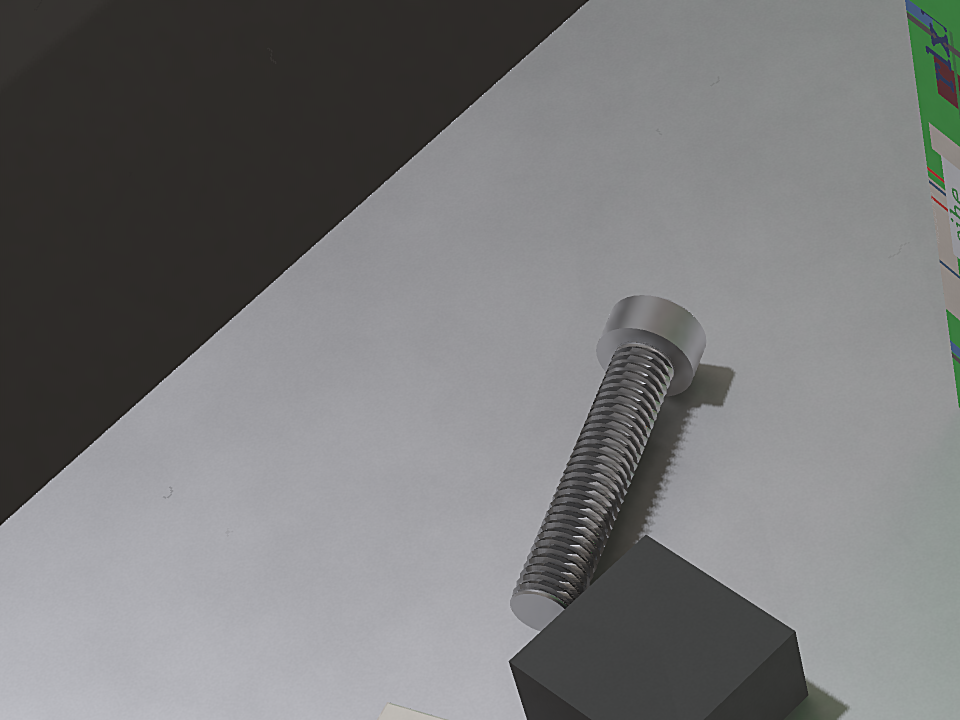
<question>Now determine: the point at (806, 43) or the point at (66, 233), which is farther from the camera?</question>
<answer>point at (66, 233)</answer>
<question>What's the distance to the bolt at (608, 449) from the camera position in inches? Leave out the unit.</question>
<answer>29.6</answer>
<question>what is distance of the point at (603, 429) to the camera
[inches] Leave out the unit.</question>
<answer>29.8</answer>
